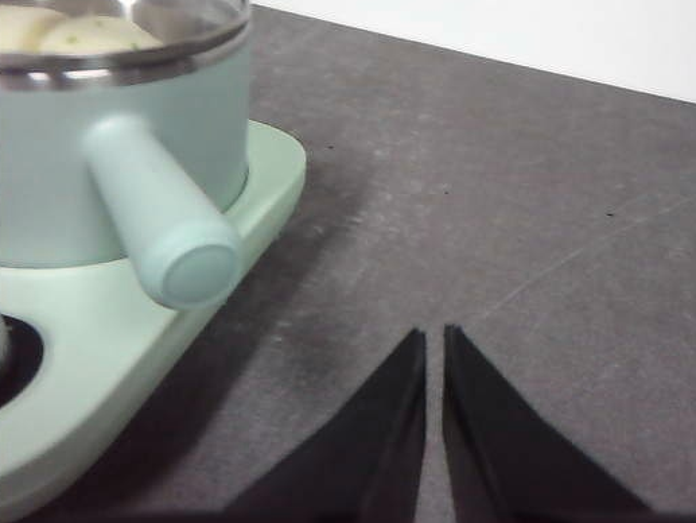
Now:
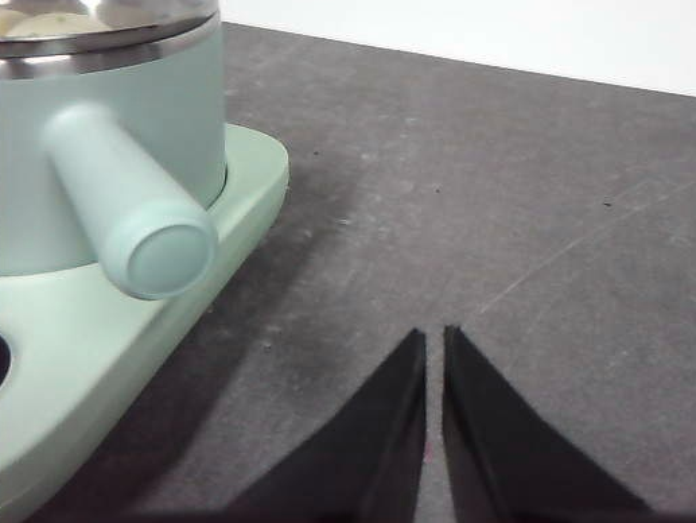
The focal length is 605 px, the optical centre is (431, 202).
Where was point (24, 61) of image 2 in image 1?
[67, 74]
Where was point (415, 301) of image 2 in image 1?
[419, 303]
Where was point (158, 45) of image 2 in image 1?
[192, 59]
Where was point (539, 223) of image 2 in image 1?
[542, 230]
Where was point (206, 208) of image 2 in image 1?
[228, 209]
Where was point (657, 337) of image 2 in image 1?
[649, 352]
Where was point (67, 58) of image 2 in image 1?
[107, 73]
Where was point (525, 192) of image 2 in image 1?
[531, 197]
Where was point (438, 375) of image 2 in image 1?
[438, 378]
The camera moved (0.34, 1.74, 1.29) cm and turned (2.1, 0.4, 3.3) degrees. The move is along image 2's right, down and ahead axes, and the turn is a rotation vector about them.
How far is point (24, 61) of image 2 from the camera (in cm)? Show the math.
Same point in image 1: (67, 74)
Lens distortion: small
Corrected for the turn = (67, 74) rotated by (-2.1, -0.4, -3.3) degrees = (57, 118)
Parallax in y = 118 - 61 = 57 px
Pixels from centre = 118 - 202 = -84 px
Depth = (focal length * move down - pixels from centre * move ahead) / parallax = (605 * 1.74 - (-84) * 1.29) / 57 = (1052.7 - (-108.36)) / 57 = 1161.06 / 57 = 20.4 cm
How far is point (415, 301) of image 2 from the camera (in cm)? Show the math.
Same point in image 1: (419, 303)
Lens distortion: small
Corrected for the turn = (419, 303) rotated by (-2.1, -0.4, -3.3) degrees = (421, 327)
Parallax in y = 327 - 301 = 26 px
Pixels from centre = 327 - 202 = 125 px
Depth = (focal length * move down - pixels from centre * move ahead) / parallax = (605 * 1.74 - 125 * 1.29) / 26 = (1052.7 - 161.25) / 26 = 891.45 / 26 = 34.3 cm
